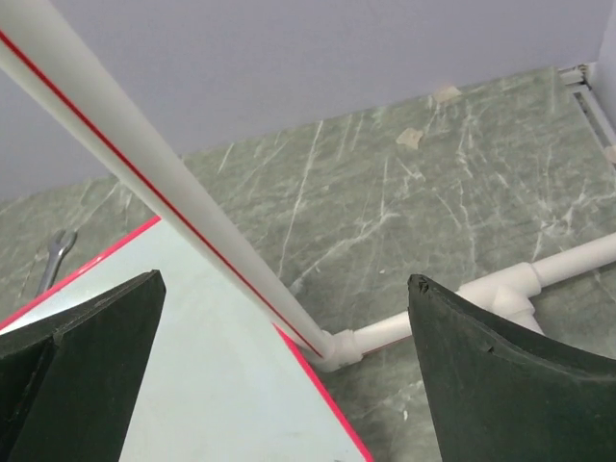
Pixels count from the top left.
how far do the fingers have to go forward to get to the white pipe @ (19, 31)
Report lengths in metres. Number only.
0.039
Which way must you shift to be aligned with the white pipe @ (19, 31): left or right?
left
